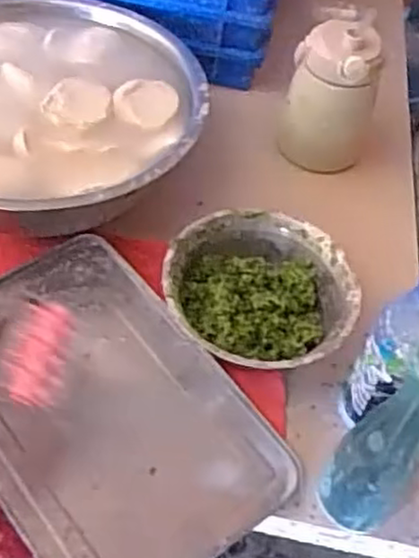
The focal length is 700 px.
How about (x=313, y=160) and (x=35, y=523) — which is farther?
(x=313, y=160)

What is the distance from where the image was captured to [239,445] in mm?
652

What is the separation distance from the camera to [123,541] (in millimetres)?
581

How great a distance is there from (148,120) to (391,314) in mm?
371

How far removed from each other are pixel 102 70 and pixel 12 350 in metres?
0.419

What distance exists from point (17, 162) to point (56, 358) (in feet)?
0.836

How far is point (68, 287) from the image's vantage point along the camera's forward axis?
2.409 ft

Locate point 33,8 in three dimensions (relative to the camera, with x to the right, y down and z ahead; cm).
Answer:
(-23.5, -36.1, 89.7)

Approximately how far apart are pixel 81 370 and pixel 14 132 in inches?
10.72

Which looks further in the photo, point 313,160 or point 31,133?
point 313,160

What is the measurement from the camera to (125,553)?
0.573 meters

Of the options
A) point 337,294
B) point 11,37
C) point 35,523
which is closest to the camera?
point 35,523

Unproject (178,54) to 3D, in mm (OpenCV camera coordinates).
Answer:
(-38, -277, 840)

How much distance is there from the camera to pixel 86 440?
637 mm

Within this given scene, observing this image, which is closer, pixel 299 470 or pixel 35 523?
pixel 35 523

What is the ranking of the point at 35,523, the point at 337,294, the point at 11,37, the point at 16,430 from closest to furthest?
the point at 35,523 < the point at 16,430 < the point at 337,294 < the point at 11,37

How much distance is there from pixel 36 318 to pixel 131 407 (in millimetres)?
138

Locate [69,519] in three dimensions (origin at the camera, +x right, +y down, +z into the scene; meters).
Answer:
(-0.114, 0.195, 0.581)

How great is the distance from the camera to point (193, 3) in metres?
0.890

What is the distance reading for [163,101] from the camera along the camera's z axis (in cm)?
80.7

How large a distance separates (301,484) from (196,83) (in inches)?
17.89

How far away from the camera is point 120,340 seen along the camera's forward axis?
2.312ft

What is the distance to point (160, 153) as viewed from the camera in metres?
0.737
